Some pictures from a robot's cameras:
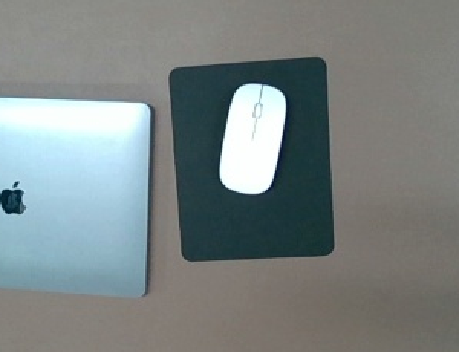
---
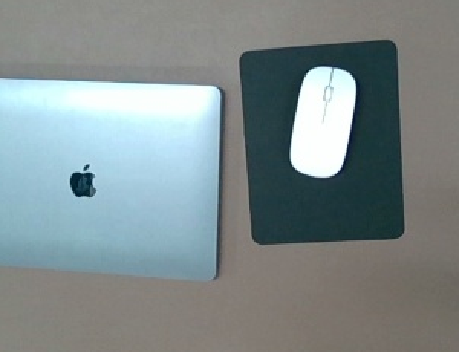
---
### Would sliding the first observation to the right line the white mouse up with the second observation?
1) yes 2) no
1

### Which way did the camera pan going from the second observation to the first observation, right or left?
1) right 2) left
1

